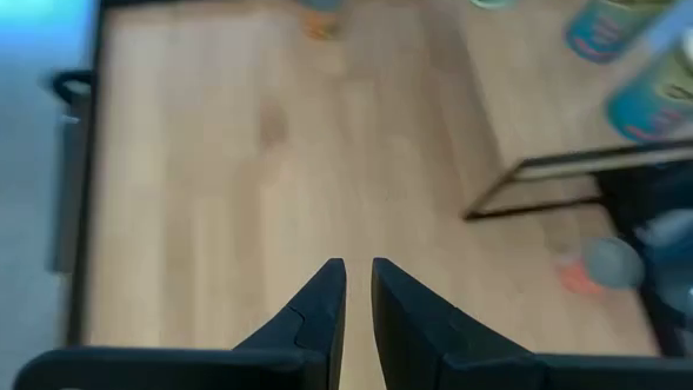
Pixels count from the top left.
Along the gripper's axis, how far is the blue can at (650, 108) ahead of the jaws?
27 cm.
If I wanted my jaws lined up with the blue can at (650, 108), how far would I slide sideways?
30 cm to the right.
